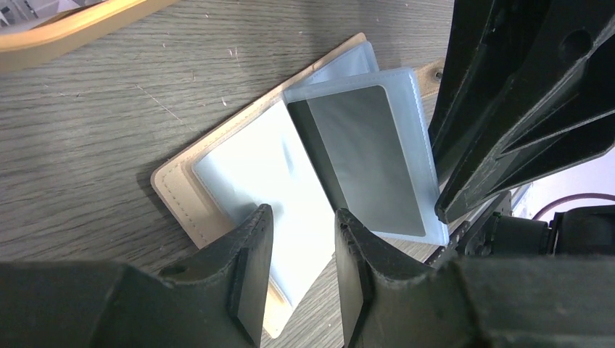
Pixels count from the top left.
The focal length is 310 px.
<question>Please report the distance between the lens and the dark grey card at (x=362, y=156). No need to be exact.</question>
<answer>6 in</answer>
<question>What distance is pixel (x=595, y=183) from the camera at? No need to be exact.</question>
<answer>22 in</answer>
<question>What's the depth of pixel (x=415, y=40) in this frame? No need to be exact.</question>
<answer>10 in</answer>
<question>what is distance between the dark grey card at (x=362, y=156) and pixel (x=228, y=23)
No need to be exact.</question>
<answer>3 in</answer>
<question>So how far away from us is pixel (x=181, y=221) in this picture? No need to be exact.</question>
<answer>5 in</answer>
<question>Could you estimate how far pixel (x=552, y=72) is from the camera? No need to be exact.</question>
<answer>4 in</answer>
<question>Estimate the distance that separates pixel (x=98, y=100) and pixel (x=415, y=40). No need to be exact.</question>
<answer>9 in</answer>
